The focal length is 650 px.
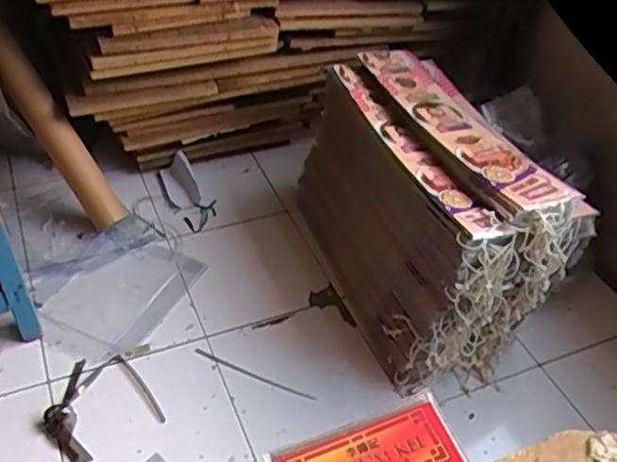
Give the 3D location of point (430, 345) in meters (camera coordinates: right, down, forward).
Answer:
(0.235, 0.221, 1.257)

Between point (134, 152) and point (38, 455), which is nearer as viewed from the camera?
point (38, 455)

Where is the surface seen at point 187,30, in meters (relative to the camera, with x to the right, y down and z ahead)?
(-0.297, -0.491, 1.598)

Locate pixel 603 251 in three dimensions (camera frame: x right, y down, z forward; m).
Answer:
(0.728, 0.050, 1.611)

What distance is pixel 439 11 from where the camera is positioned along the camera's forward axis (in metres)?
1.823

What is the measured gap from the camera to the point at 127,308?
1507 mm

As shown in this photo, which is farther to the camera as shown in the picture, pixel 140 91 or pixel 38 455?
pixel 140 91

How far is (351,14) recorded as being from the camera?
176.0 centimetres

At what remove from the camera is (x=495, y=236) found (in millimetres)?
1115

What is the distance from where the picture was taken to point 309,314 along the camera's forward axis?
151.8 centimetres

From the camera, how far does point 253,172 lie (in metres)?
1.969

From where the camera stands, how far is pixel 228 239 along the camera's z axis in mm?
1783

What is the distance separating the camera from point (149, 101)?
170.9 centimetres

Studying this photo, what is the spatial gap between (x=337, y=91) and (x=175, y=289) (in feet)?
2.048

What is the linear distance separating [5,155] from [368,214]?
1206 mm

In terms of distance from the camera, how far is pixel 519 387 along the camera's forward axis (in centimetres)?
141.6

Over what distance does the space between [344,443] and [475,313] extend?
87.0cm

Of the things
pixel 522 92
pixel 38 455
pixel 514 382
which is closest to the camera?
pixel 38 455

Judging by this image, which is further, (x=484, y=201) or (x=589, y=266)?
(x=589, y=266)

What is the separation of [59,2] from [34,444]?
3.006 ft

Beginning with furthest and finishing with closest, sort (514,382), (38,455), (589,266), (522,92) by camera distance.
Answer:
(522,92) → (589,266) → (514,382) → (38,455)

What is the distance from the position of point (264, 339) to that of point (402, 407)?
1059 millimetres

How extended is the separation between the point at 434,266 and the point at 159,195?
95.0cm
